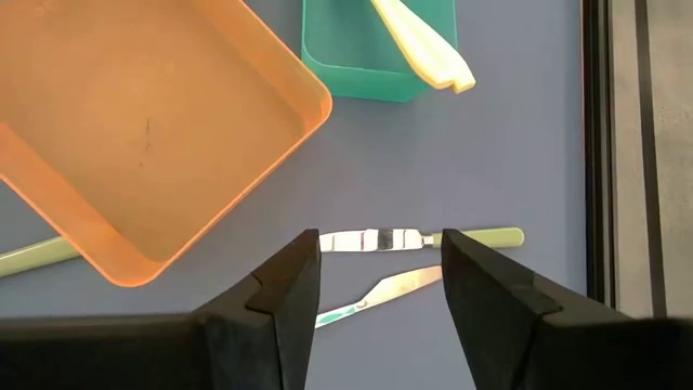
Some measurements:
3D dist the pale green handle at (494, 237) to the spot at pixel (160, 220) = 299 mm
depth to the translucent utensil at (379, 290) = 309 mm
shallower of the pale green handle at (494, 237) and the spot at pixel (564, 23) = The pale green handle at (494, 237)
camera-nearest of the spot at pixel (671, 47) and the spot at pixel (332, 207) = The spot at pixel (332, 207)
